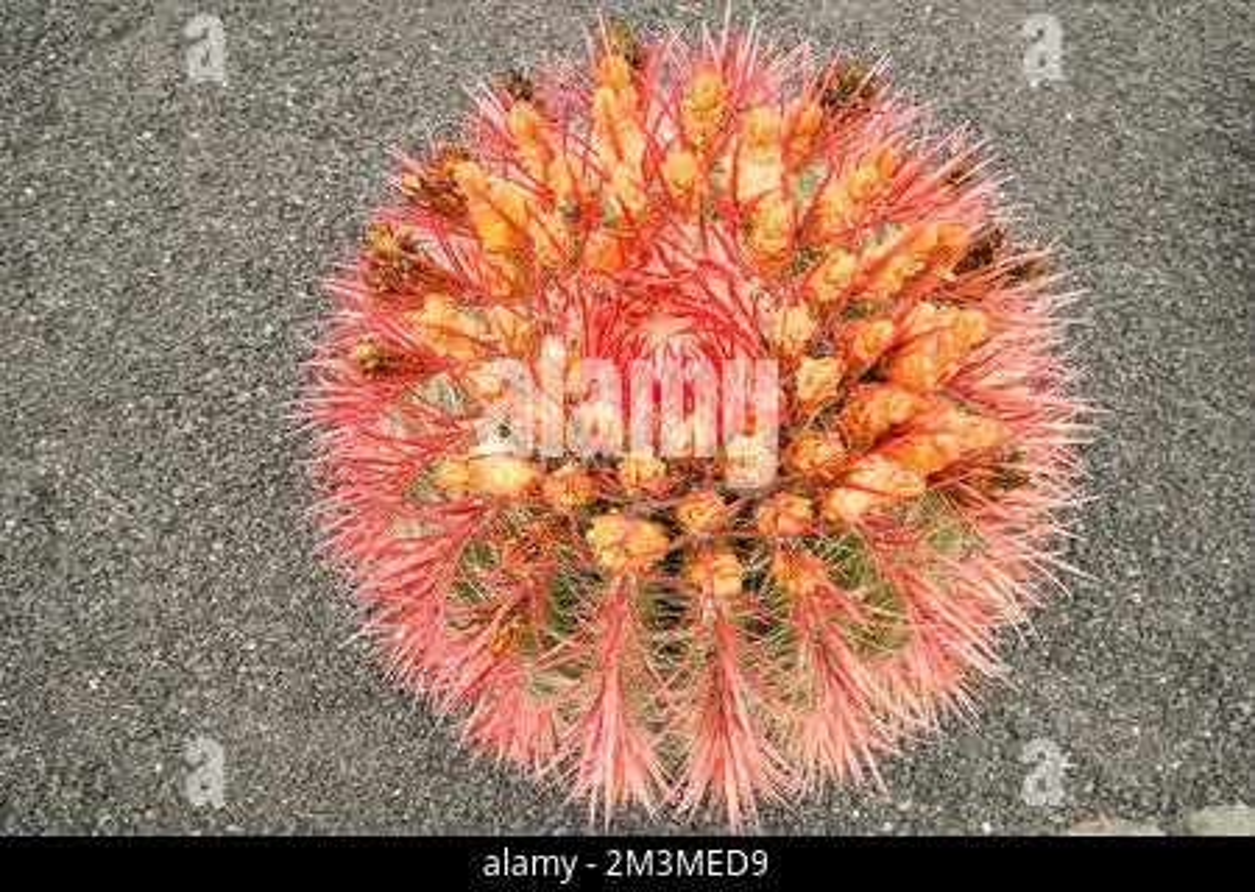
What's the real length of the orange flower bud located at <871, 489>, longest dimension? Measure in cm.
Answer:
Looks like 4.5 cm.
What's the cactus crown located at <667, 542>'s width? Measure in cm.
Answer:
Approximately 35.7 cm.
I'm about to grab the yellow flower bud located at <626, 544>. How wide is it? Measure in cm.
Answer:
roughly 3.4 cm
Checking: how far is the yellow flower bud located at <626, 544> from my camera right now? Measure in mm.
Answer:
Estimated at 722 mm.
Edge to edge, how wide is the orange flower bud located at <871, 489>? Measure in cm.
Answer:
2.3 cm or so.
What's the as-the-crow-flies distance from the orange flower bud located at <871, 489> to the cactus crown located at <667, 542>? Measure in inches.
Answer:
Somewhere around 3.7 in.
